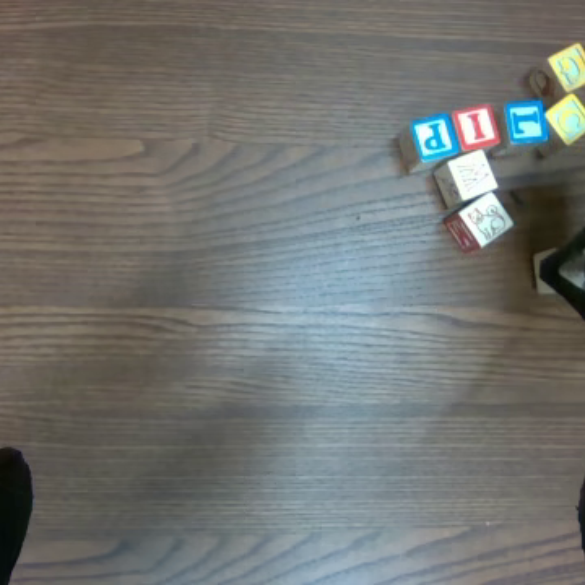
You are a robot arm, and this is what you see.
### Suppose a straight sweep across the picture passes the yellow cube at (572,65) and then the block at (463,176). Does it end on the left or right side?
Left.

### Taking horizontal pixel position as a number rising toward the right, does the yellow cube at (572,65) score higher than the block at (463,176)?
Yes.

